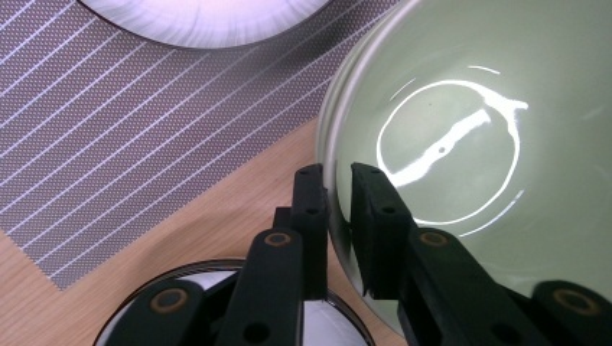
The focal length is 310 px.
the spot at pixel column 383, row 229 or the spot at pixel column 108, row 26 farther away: spot at pixel column 108, row 26
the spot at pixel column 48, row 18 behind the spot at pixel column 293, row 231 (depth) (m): 0.101
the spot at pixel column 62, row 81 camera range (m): 0.183
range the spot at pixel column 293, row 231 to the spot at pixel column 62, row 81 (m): 0.190
